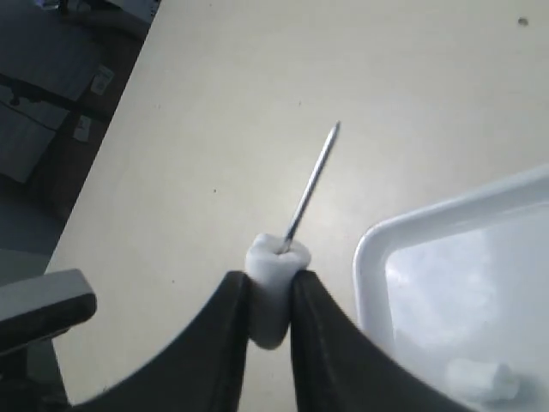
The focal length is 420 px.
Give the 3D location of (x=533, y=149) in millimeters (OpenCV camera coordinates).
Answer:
(138, -20, 227)

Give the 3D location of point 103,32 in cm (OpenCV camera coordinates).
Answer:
(-66.7, -61.3, 167.8)

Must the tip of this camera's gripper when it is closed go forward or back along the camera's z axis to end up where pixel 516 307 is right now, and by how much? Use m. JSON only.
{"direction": "forward", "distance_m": 0.089}

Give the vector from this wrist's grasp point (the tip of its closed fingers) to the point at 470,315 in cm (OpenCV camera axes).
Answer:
(10.4, 3.5, 10.4)

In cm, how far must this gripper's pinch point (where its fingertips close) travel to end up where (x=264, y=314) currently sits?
0.5

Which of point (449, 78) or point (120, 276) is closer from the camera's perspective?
point (449, 78)

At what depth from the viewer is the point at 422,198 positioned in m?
0.267

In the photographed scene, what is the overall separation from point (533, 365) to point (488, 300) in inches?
1.34

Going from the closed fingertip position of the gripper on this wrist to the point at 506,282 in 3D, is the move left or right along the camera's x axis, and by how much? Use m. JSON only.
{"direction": "right", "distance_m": 0.118}

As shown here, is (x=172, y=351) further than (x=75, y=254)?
No

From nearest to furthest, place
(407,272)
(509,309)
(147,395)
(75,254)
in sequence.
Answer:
(147,395) < (509,309) < (407,272) < (75,254)

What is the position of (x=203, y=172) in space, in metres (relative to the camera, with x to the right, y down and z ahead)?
(-0.078, -0.017, 0.475)

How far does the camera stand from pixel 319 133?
355 millimetres

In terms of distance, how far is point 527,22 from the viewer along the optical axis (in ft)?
0.818

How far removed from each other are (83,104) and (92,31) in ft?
0.977

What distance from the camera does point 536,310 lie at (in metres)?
0.202

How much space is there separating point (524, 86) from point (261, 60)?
0.276 meters

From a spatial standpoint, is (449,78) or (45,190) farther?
(45,190)

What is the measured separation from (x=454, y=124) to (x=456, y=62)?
4.4 centimetres

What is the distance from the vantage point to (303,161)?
359 mm

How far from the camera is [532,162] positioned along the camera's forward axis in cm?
22.5

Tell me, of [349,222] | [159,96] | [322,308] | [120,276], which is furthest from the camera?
[159,96]

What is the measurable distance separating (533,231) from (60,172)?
1697mm

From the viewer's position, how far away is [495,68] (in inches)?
10.09

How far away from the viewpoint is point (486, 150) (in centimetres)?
24.6

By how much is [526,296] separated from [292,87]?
0.869 feet

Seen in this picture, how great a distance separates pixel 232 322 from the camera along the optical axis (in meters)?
0.087
